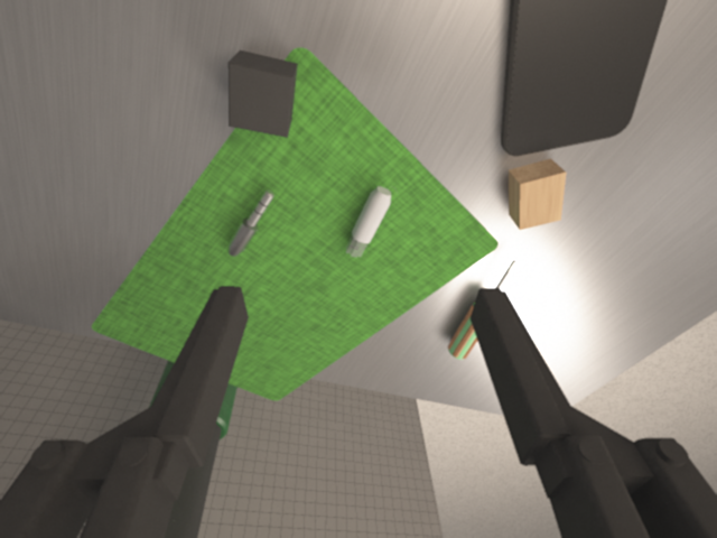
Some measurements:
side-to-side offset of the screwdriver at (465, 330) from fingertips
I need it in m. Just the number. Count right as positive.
+0.098
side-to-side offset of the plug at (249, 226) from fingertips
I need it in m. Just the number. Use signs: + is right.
-0.074
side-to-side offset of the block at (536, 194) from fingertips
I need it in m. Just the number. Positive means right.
+0.116
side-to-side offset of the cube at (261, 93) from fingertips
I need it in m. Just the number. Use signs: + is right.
-0.046
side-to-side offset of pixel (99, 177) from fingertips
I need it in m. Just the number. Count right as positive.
-0.164
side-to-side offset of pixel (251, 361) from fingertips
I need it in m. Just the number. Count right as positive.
-0.106
